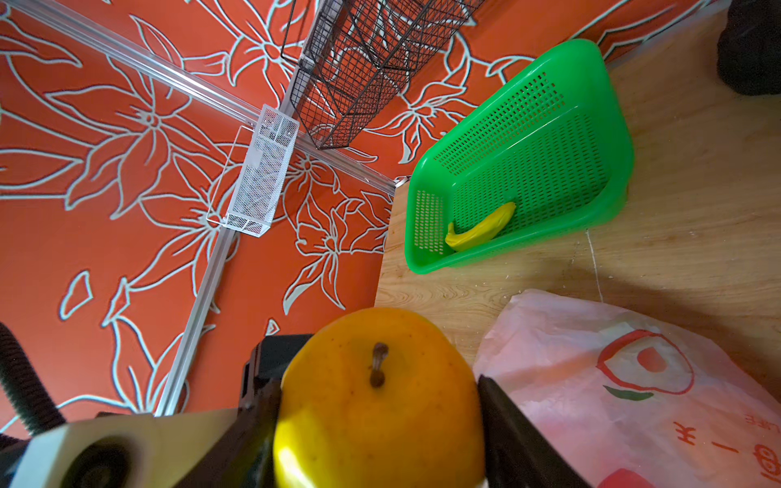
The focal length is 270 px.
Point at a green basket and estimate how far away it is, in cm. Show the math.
Location: (541, 151)
Endpoints: (409, 184), (624, 120)
Apparent size = √((624 - 409)² + (184 - 120)²) = 224 px
Real size ≈ 38.6 cm
Distance = focal length × real size / apparent size = 270 × 38.6 / 224 = 46.5 cm
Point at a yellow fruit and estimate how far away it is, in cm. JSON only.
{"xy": [391, 434], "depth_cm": 7.1}
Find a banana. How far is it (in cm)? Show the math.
Location: (486, 229)
Endpoints: (445, 240), (510, 218)
Apparent size = √((510 - 445)² + (240 - 218)²) = 69 px
Real size ≈ 12.9 cm
Distance = focal length × real size / apparent size = 270 × 12.9 / 69 = 50.5 cm
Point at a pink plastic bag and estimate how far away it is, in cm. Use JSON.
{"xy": [641, 402], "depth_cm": 21.2}
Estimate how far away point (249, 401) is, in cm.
15.2
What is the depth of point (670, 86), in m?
0.345
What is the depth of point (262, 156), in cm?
58.8
